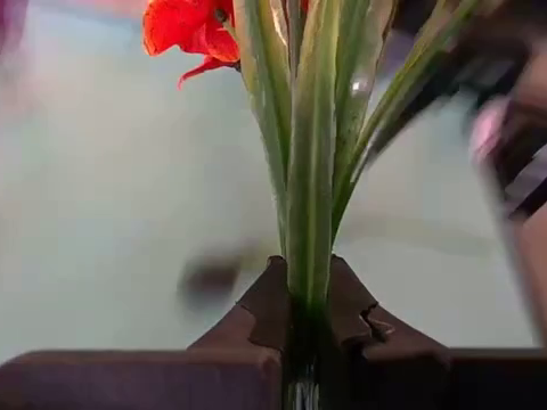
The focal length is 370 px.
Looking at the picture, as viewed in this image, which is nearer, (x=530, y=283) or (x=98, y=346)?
(x=98, y=346)

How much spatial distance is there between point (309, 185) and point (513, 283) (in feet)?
1.217

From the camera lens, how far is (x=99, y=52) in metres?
0.502

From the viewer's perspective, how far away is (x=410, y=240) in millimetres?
379

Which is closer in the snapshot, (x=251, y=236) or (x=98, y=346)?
(x=98, y=346)

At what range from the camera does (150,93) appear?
1.513ft

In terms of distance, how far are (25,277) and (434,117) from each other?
52.7cm

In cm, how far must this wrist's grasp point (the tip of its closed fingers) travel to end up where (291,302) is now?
3.2

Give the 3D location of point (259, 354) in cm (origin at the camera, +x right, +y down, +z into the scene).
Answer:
(-0.1, 1.4, 3.5)

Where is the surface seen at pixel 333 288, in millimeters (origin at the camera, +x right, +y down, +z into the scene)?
(13, 19, 82)

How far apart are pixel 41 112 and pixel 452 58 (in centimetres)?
41.5

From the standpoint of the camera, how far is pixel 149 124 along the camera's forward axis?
0.425 metres

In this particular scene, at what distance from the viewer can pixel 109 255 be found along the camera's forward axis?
0.311m

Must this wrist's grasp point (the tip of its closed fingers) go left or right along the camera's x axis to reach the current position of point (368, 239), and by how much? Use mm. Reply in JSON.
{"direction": "right", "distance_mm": 88}

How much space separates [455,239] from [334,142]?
0.353 m

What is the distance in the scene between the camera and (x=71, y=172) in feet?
1.185

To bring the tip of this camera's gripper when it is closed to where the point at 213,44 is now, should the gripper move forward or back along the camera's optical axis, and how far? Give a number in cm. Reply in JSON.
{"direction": "forward", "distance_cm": 2.7}

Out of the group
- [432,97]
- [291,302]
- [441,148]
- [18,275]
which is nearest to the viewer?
[291,302]

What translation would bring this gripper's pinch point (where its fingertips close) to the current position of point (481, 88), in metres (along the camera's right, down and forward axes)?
(0.132, -0.098, 0.139)

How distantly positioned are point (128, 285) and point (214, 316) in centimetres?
7.5

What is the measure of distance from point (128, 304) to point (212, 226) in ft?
0.337

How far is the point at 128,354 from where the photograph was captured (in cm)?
3.4

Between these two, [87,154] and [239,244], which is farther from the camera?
[87,154]

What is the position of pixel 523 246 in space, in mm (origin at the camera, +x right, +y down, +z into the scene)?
(270, 45, 404)

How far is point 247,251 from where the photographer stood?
1.107ft

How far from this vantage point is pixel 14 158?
359 mm

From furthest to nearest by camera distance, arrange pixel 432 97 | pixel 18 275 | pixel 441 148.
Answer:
pixel 441 148
pixel 18 275
pixel 432 97
